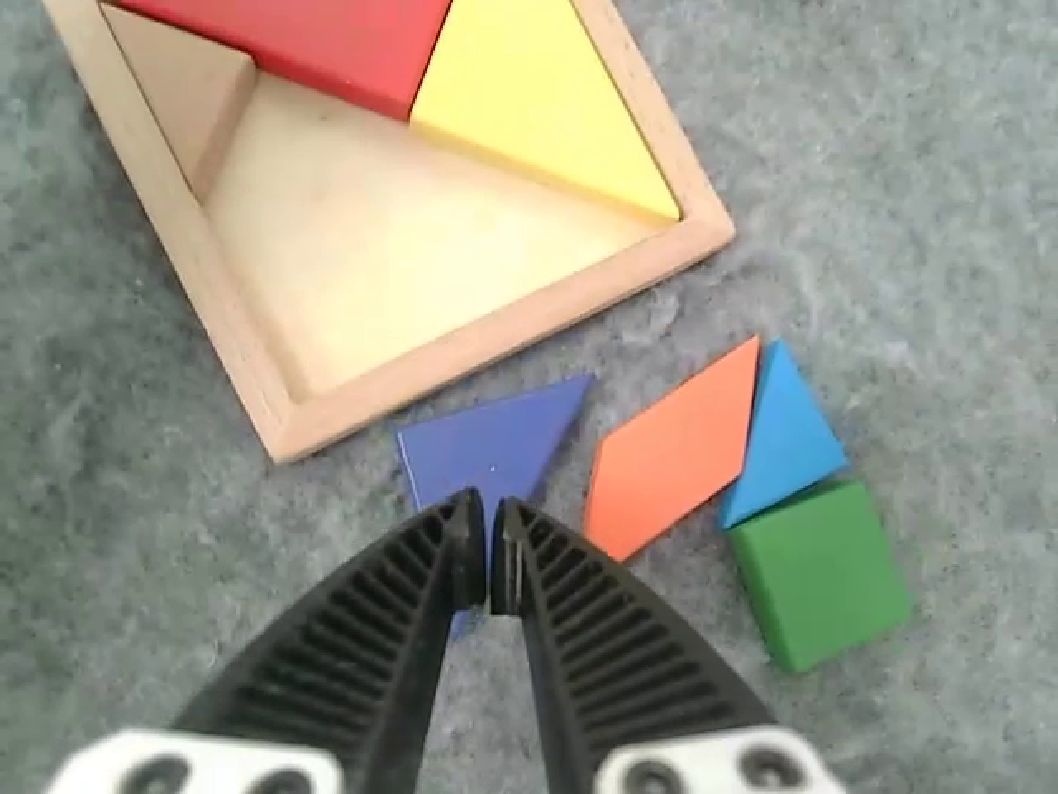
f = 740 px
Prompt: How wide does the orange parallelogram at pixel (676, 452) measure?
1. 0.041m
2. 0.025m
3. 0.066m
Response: 2. 0.025m

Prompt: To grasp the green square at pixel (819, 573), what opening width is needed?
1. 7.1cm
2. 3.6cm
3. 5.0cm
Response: 2. 3.6cm

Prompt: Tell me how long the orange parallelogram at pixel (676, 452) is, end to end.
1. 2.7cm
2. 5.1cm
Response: 2. 5.1cm

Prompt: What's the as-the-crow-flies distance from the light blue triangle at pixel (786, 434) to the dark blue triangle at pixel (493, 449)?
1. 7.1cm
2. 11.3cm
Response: 1. 7.1cm

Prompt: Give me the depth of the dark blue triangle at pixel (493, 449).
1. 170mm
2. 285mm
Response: 1. 170mm

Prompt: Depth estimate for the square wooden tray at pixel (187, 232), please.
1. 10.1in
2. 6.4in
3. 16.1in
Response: 2. 6.4in

